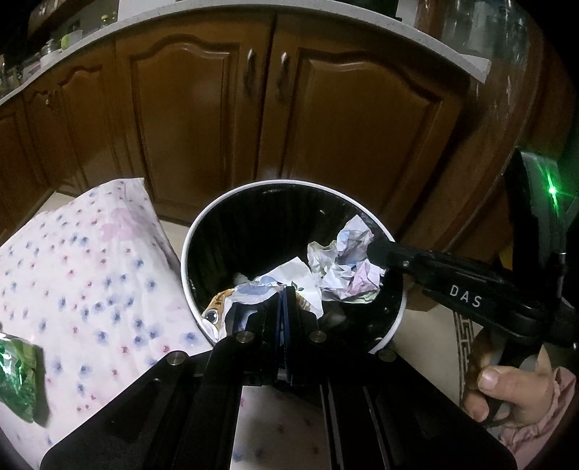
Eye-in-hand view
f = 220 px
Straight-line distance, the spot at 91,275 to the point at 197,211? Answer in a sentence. The point at 197,211 lies at a distance from the spot at 91,275 of about 24.3 inches.
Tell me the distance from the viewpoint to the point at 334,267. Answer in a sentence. From where the picture was taken, the point at 334,267 is about 7.2 inches away.
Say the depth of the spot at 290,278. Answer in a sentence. The spot at 290,278 has a depth from the camera of 6.0 inches.
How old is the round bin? I can't tell how old the bin is from a photo.
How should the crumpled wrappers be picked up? Pinch them gently by a raised fold and lift slowly, since they look light and flimsy.
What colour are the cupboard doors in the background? The cupboard doors are brown.
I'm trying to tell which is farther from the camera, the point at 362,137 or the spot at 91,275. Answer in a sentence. Between the point at 362,137 and the spot at 91,275, the more distant from the lens is the point at 362,137.
